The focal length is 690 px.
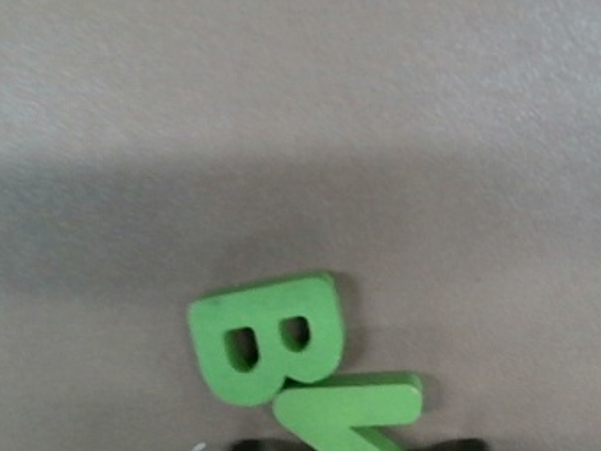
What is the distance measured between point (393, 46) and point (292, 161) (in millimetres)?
33

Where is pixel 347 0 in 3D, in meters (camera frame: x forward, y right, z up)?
(0.144, 0.010, 0.047)

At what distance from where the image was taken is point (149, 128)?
0.15 m

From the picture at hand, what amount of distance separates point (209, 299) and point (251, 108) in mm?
41

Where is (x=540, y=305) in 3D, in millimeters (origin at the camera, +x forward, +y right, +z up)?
(145, 53, -17)

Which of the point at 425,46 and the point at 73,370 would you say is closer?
the point at 425,46

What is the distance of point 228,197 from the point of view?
153 mm

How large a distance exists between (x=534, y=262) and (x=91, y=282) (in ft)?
0.32

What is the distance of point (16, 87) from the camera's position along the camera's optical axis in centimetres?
15.7

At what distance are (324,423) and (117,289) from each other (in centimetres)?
5.5

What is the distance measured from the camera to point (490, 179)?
5.64 inches

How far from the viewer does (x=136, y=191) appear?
0.16m

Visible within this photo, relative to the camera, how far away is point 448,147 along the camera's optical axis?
0.14m

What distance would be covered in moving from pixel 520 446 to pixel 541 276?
3.9 cm

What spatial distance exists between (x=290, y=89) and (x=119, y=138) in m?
0.04

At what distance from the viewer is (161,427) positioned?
0.16 m

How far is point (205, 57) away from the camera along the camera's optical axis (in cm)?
15.0

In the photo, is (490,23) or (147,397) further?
(147,397)

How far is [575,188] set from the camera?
14.1cm

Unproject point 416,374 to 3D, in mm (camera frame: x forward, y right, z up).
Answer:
(150, 26, -33)
